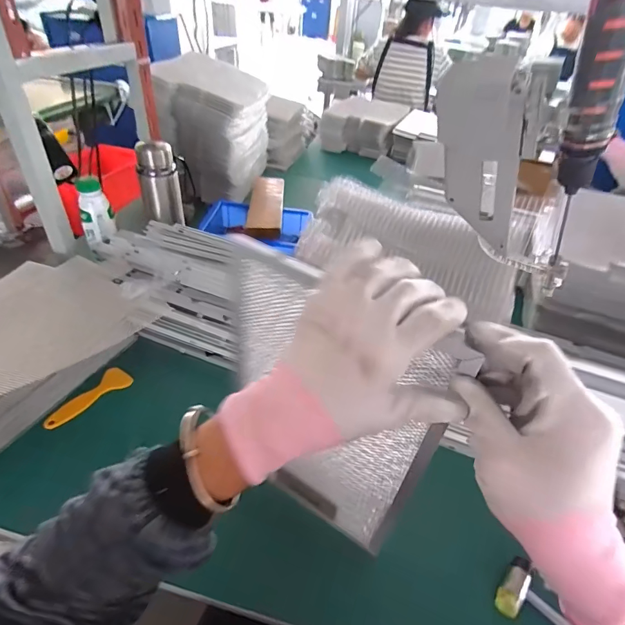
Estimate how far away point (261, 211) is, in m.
0.96
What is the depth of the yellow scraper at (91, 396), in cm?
61.4
